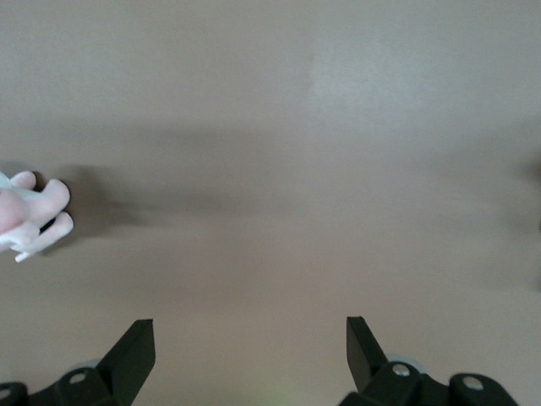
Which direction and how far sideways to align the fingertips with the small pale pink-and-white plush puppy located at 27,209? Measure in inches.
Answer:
left 12.6 inches
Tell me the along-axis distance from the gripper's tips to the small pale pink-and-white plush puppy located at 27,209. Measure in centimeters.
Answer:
28.6 centimeters
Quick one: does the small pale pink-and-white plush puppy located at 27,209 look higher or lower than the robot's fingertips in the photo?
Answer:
higher
